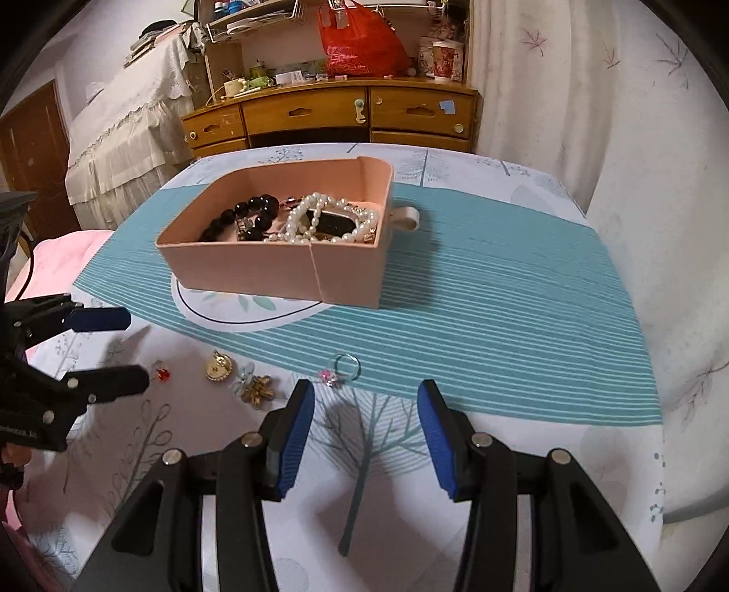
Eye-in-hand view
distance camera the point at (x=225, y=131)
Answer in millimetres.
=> Approximately 845 mm
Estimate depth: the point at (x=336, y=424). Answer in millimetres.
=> Approximately 130 mm
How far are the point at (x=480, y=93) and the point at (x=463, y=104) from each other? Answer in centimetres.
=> Approximately 7.4 cm
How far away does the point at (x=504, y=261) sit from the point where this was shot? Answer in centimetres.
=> Approximately 19.7 cm
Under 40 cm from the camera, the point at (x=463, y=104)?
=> No
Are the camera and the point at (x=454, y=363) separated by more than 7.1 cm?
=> Yes
